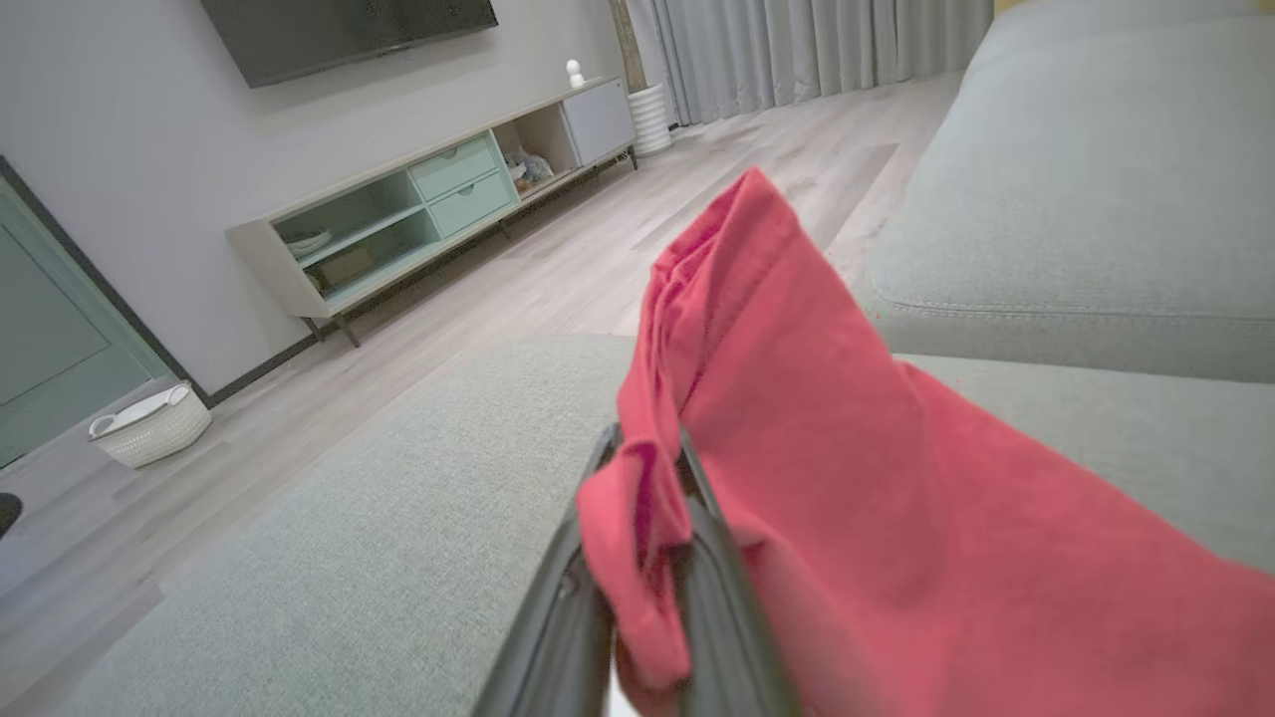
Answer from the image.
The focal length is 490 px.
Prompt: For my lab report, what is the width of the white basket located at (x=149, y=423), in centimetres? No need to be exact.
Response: Roughly 21cm.

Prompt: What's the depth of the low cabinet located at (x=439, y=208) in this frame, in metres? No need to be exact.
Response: Roughly 1.94m.

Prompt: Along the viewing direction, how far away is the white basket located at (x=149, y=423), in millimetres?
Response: Roughly 1502mm.

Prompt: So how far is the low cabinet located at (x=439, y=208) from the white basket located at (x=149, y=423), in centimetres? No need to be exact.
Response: Roughly 121cm.

